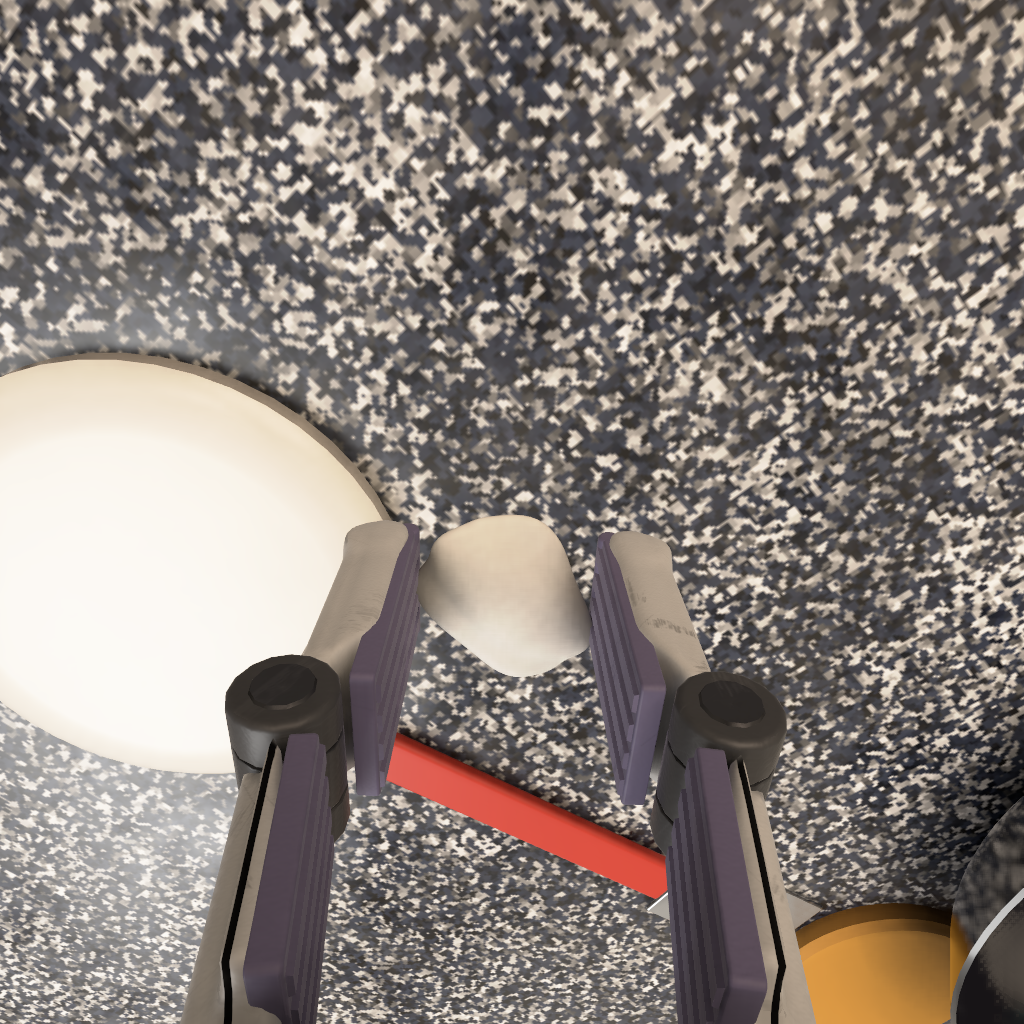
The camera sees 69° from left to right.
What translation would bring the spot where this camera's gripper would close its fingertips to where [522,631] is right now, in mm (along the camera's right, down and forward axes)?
(3, 3, 8)

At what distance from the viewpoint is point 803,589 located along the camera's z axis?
0.31m

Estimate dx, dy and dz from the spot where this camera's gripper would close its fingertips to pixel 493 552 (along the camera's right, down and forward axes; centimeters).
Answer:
(-0.2, -1.3, 0.3)

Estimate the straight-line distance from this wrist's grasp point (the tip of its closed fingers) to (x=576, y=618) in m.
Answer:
0.02

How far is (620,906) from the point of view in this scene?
412mm

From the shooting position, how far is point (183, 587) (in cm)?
29.2

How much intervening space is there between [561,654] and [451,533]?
3.4 cm

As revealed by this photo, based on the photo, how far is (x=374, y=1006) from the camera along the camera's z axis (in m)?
0.46

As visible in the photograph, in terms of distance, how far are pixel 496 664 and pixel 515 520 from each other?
0.099ft

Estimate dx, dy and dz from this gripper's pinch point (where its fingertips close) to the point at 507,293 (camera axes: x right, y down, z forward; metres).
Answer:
(0.000, -0.094, 0.118)

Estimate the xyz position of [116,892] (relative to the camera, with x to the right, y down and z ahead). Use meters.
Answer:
(-0.215, 0.207, 0.408)

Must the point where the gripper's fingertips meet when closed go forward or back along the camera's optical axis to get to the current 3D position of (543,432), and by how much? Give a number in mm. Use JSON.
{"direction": "forward", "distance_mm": 143}

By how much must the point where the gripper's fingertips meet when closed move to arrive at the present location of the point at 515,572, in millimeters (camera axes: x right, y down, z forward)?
(2, -9, 4)

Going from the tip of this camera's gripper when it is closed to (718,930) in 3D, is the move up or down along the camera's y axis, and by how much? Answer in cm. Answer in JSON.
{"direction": "down", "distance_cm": 2.1}

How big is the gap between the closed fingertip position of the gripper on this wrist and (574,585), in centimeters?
1.7

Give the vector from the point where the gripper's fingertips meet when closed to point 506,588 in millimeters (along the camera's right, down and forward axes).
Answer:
(0, -6, 4)

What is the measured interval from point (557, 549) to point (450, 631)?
27mm

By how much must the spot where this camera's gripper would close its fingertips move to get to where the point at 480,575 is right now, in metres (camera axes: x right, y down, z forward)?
(-0.005, -0.009, 0.003)

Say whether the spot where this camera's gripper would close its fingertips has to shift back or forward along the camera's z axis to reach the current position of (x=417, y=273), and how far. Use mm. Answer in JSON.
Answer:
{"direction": "forward", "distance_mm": 115}

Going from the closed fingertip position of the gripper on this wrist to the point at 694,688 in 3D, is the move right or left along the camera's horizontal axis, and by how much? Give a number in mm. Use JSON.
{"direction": "right", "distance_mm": 26}
